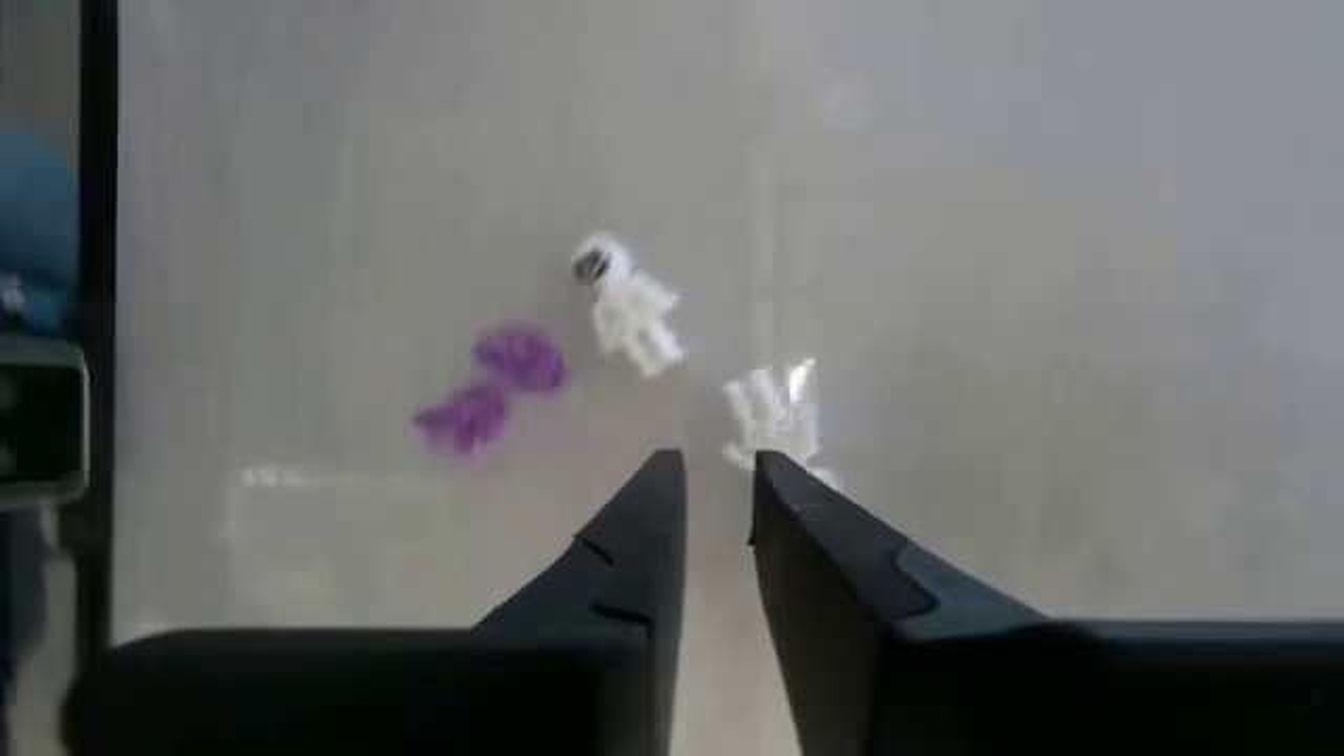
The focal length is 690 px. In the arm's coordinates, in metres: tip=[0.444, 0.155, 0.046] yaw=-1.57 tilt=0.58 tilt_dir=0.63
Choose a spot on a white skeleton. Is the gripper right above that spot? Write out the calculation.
White skeleton: pixel (633, 305)
Spot straight below the gripper: (784, 479)
Offset right in the image ≈ -0.032 m
Offset up in the image ≈ 0.038 m
Image right, in the arm's axes = (cos(yaw), sin(yaw)) = (cos(-1.57), sin(-1.57)) = (0.001, -1.000)
Image up, in the arm's axes = (-sin(yaw), cos(yaw)) = (1.000, 0.001)
Move = offset right × image right + offset up × image up = -0.032 × (0.001, -1.000) + 0.038 × (1.000, 0.001) = (0.038, 0.032) m
New position = tip + move = (0.444, 0.155) + (0.038, 0.032) = (0.482, 0.187) m
Length of the move = √(0.038² + 0.032²) = 0.050 m
Lined up (within 0.02 m)? 0.050 ≥ 0.02, so no
